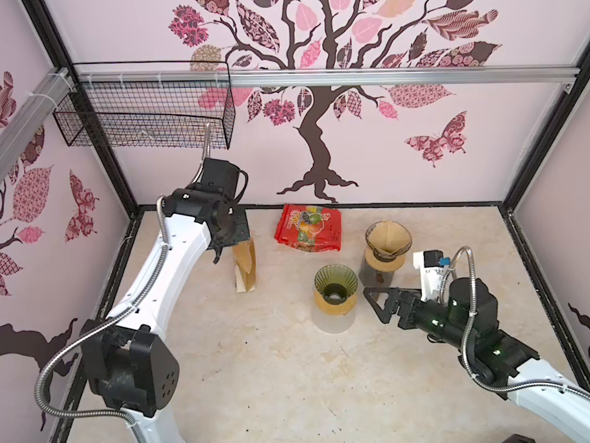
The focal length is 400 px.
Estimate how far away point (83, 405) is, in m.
0.856
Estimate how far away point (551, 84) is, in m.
1.004
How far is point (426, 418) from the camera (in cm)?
84.0
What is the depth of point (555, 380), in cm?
53.4
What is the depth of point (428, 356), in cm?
93.1
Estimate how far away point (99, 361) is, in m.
0.471
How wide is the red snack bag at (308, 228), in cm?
18.6
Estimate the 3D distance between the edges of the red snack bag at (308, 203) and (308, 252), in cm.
15.4
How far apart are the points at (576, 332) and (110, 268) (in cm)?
126.4
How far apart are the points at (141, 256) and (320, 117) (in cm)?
62.4
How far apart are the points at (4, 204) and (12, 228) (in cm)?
4.9
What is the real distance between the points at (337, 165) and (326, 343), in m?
0.534
